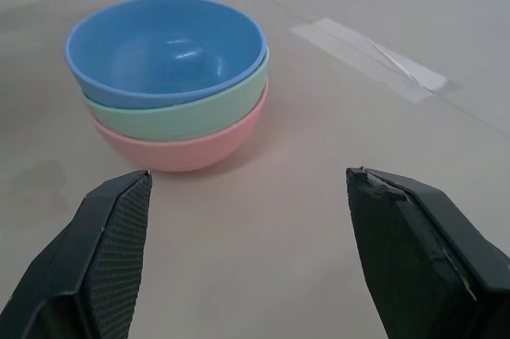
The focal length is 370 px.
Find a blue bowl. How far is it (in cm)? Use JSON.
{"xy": [151, 52], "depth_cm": 29.7}
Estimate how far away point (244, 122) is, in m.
0.232
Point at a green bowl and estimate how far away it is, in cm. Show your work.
Location: (198, 118)
Opposite edges: (103, 124), (263, 87)
Apparent span = sqrt((263 - 103)**2 + (124 - 87)**2) = 164 px
True span ~ 10.3 cm
Depth = focal length * true span / apparent span = 370 * 10.3 / 164 = 23.2 cm
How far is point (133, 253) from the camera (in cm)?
8.3
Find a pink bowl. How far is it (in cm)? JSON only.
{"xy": [195, 154], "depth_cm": 23.3}
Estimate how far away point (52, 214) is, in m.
0.253
